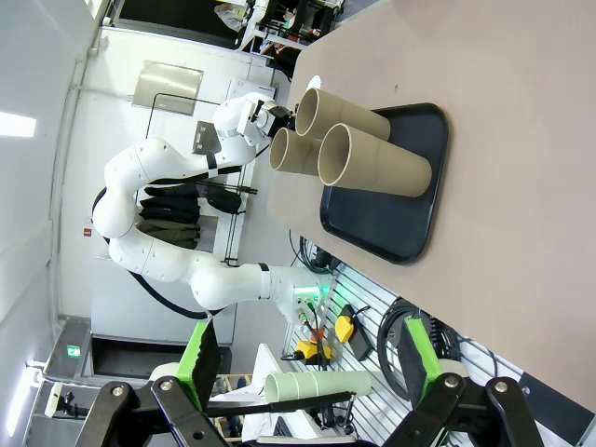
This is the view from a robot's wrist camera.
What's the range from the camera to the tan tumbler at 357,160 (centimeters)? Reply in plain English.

Measured from the camera, the tan tumbler at 357,160 is 41.2 cm away.

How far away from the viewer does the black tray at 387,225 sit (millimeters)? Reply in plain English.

The black tray at 387,225 is at a depth of 571 mm.

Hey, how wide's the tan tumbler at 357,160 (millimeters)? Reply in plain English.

A grasp on the tan tumbler at 357,160 requires a jaw opening of about 71 mm.

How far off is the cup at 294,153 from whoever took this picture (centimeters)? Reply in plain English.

The cup at 294,153 sits 62.3 cm from the camera.

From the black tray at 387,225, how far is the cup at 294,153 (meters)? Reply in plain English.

distance from the black tray at 387,225 to the cup at 294,153 is roughly 0.219 m

